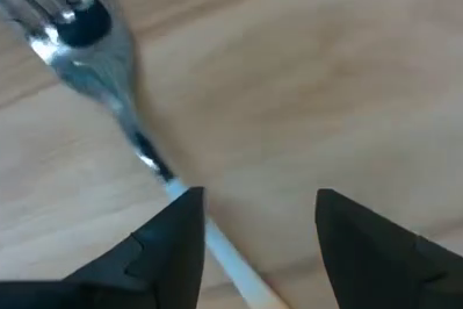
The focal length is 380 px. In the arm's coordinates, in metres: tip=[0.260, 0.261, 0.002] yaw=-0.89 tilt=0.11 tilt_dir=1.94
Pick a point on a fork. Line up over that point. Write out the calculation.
Fork: pixel (65, 16)
Spot straight below the gripper: (262, 193)
Gap right in the image ~ -0.055 m
Gap up in the image ~ 0.052 m
Image right, in the arm's axes = (cos(yaw), sin(yaw)) = (cos(-0.89), sin(-0.89)) = (0.629, -0.777)
Image up, in the arm's axes = (-sin(yaw), cos(yaw)) = (0.777, 0.629)
Move = gap right * image right + gap up * image up = -0.055 * (0.629, -0.777) + 0.052 * (0.777, 0.629) = (0.006, 0.075) m
Target = tip + move = (0.260, 0.261) + (0.006, 0.075) = (0.266, 0.336) m
Length of the move = sqrt(0.006**2 + 0.075**2) = 0.075 m
Lined up before moving (within 0.02 m)? 0.075 >= 0.02, so no
